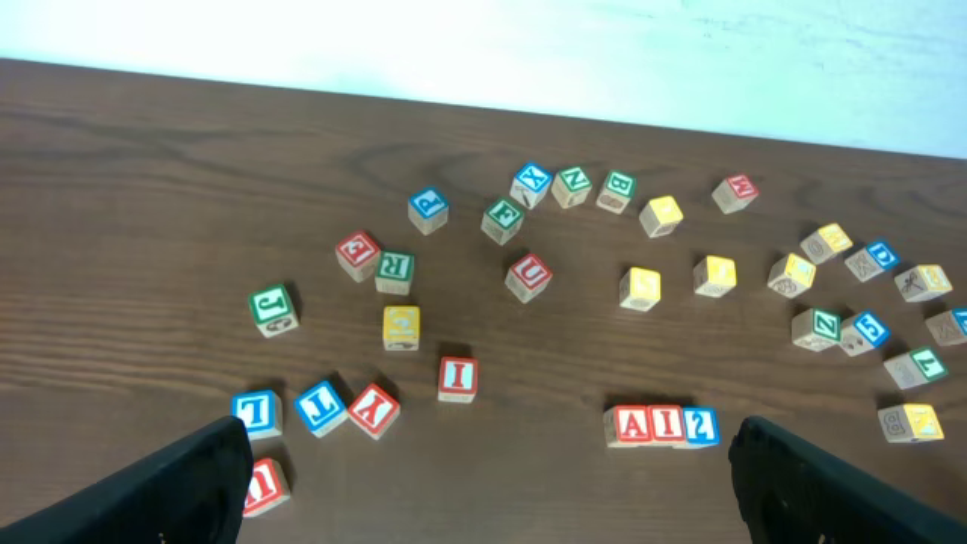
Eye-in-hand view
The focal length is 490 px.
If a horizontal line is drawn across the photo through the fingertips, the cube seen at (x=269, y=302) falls above it.
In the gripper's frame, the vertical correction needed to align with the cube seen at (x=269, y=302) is 13.2 cm down.
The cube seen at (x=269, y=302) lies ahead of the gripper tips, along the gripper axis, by 28.8 cm.
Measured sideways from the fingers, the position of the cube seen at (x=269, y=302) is 18.3 cm to the left.
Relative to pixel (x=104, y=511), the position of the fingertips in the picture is higher.
